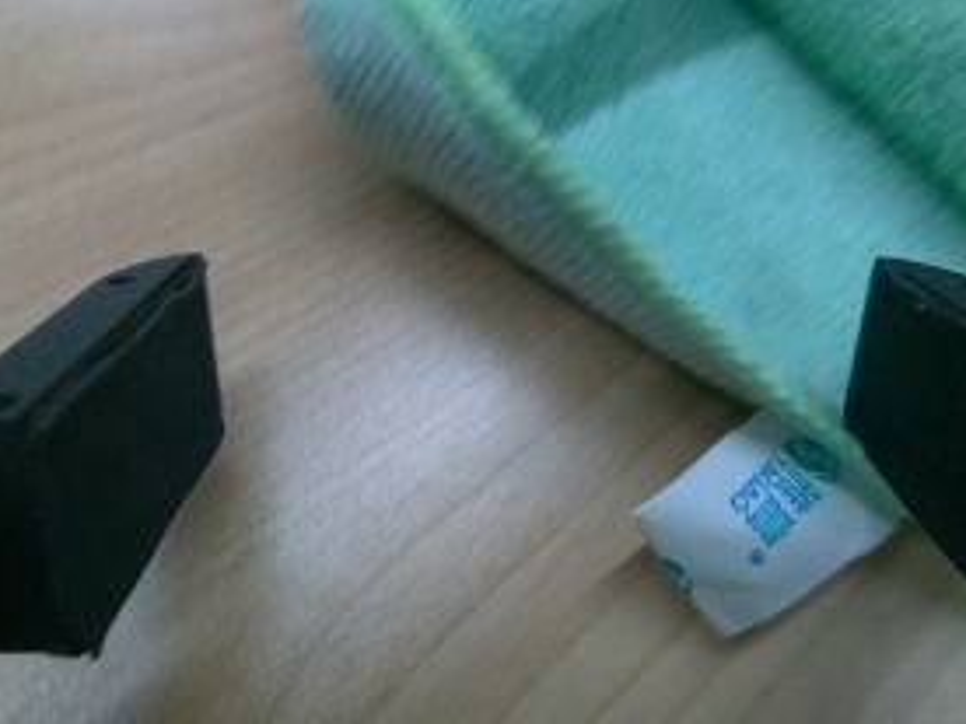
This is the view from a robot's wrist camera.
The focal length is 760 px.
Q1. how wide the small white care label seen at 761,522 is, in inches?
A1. 1.0 inches.

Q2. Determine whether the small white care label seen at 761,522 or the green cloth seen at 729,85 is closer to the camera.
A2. The small white care label.

